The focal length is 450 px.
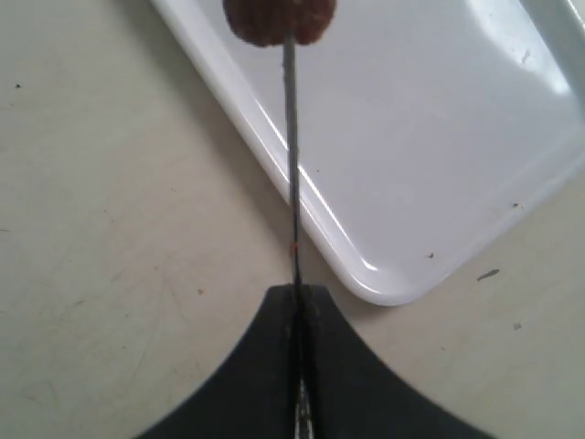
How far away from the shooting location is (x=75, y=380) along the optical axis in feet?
0.667

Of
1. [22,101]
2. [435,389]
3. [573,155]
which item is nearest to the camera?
[22,101]

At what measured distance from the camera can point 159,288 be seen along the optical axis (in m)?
0.212

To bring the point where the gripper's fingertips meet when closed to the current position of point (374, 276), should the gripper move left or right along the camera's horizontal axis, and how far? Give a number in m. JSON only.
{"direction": "right", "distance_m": 0.040}

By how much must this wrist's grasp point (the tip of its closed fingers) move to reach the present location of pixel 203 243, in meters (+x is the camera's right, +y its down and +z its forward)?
(-0.044, -0.010, 0.097)

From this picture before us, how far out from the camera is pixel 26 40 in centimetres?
20.8

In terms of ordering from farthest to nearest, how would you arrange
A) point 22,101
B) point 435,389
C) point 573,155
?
point 573,155 > point 435,389 > point 22,101

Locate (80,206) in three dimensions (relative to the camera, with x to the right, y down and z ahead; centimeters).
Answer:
(-9.6, 0.3, 20.8)

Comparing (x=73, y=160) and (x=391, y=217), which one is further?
(x=391, y=217)

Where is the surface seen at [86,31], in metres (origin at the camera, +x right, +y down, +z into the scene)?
(-0.096, -0.079, 0.213)

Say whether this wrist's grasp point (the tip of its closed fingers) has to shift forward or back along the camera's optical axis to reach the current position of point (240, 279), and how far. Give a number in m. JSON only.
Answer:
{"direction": "forward", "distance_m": 0.100}

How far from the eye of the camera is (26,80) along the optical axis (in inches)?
8.16

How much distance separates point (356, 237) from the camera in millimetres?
230

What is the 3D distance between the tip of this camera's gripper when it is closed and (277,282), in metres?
0.104

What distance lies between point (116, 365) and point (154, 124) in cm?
11.3

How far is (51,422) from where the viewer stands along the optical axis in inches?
7.89

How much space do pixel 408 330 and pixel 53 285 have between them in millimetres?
172

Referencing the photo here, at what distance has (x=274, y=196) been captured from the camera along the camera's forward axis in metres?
0.225

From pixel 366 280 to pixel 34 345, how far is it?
15.5cm

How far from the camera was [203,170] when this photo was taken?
0.719 feet

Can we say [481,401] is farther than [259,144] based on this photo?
Yes

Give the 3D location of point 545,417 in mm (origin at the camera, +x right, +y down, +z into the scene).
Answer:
(137, 117, 244)

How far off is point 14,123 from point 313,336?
18.5 cm

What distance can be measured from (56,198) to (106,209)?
0.072ft

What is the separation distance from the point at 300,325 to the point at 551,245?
0.671 feet

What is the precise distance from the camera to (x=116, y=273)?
20.9 centimetres
